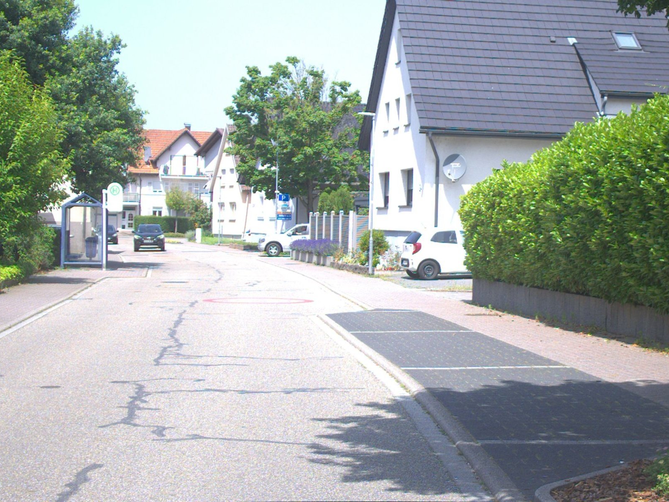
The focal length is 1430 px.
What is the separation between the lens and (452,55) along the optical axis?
45.4m

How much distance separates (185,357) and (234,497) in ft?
29.8

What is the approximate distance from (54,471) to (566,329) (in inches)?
530

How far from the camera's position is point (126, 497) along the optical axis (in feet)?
27.3

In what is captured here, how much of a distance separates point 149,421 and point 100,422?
420mm

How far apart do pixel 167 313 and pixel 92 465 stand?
665 inches

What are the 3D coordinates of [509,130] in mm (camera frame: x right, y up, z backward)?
(5318, 3623, -43310)

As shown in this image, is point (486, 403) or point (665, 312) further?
point (665, 312)

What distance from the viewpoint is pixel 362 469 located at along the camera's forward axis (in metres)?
9.34

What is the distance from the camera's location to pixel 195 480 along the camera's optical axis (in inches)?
352

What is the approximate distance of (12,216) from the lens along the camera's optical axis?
35182 mm

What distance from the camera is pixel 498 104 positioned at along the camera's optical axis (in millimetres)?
44153

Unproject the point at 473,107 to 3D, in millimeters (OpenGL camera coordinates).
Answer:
(4254, 4361, -43856)

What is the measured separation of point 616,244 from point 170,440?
34.0 feet

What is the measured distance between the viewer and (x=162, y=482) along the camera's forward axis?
29.2ft

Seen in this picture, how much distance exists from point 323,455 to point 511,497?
6.42 ft

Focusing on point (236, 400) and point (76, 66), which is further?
point (76, 66)

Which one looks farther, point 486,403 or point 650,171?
point 650,171

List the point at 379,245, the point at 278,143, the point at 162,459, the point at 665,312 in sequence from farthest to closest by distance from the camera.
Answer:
the point at 278,143 → the point at 379,245 → the point at 665,312 → the point at 162,459

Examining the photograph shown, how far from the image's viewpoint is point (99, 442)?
411 inches

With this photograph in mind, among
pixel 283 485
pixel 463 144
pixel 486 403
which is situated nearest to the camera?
pixel 283 485

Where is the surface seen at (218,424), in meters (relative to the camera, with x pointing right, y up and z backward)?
(-0.93, -1.38, -11.49)

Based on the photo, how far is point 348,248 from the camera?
54.4m
